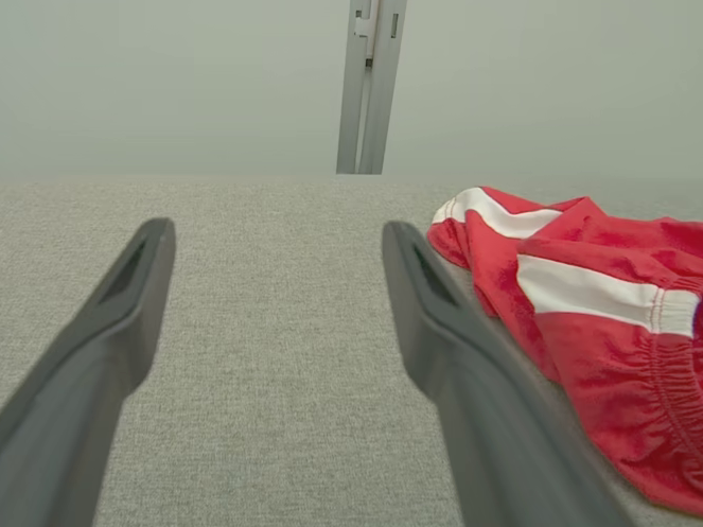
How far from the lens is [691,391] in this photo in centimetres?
24.4

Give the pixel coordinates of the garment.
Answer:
[655, 344]

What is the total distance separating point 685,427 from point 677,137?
0.870 metres

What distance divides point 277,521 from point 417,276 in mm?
175

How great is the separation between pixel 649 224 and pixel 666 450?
0.536 ft

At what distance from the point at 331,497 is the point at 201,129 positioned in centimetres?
68.0

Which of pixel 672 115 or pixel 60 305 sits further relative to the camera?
pixel 672 115

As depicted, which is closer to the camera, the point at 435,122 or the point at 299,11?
the point at 299,11

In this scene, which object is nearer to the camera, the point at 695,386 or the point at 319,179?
the point at 695,386

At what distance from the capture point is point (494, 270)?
0.343m

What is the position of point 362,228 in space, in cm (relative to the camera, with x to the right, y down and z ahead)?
(0.8, -3.0, 42.8)

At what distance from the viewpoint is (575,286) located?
0.282 m

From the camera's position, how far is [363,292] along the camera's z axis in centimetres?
35.4

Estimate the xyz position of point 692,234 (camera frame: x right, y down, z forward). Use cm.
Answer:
(18.9, -1.7, 32.0)

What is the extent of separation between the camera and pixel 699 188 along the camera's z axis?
0.601 m

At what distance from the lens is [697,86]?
91.2 cm

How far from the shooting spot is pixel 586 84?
87.2cm

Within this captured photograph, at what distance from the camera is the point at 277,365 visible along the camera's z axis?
0.954 ft
